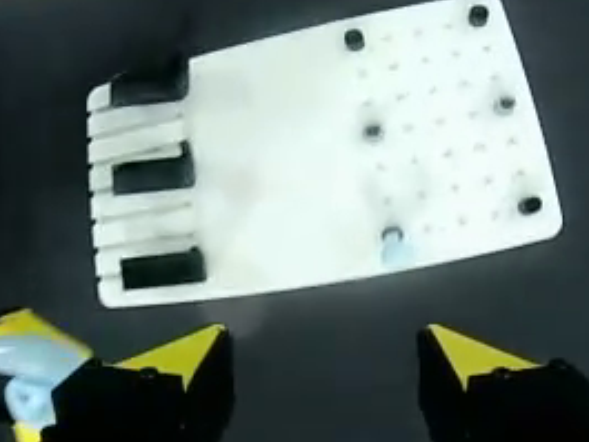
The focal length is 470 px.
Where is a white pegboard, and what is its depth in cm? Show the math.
Location: (394, 156)
Edges: (285, 36), (336, 280)
Span in the image = √((336 − 285)² + (280 − 36)²) = 249 px
Actual span ≈ 15.5 cm
Depth = focal length × actual span / span in the image = 470 × 15.5 / 249 = 29.3 cm
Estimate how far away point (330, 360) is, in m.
0.261
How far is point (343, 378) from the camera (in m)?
0.258
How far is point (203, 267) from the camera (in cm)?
26.2
